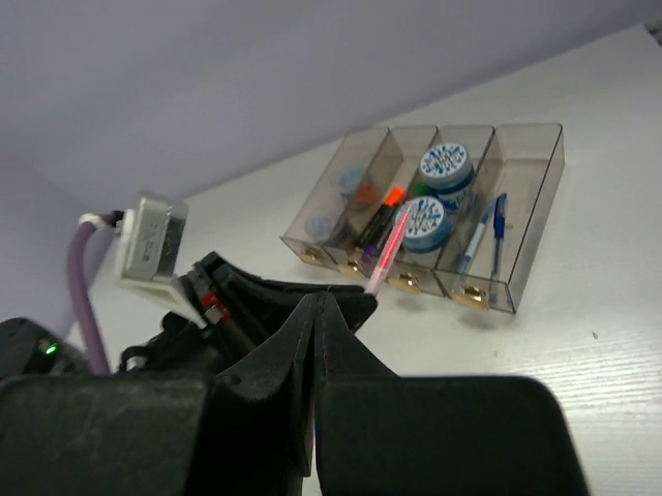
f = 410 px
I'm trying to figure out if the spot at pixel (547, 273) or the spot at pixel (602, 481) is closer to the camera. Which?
spot at pixel (602, 481)
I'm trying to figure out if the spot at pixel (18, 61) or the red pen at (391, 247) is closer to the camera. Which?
red pen at (391, 247)
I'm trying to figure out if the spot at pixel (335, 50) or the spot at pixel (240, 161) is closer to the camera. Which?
spot at pixel (335, 50)
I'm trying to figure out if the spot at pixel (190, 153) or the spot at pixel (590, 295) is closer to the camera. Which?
spot at pixel (590, 295)
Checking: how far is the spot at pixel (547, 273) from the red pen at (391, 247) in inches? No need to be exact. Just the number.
9
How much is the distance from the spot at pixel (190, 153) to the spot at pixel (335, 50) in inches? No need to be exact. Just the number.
14
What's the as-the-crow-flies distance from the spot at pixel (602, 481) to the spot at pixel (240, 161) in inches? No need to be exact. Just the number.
30
